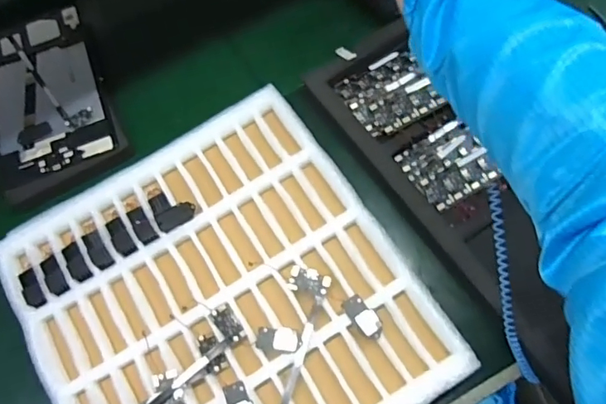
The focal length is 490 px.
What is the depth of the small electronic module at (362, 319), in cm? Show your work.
Endpoints: (344, 300), (379, 336)
Actual span ~ 4.5 cm
Apparent span = sqrt((379 - 344)**2 + (336 - 300)**2) = 50 px
Distance = focal length * actual span / apparent span = 490 * 4.5 / 50 = 44.1 cm
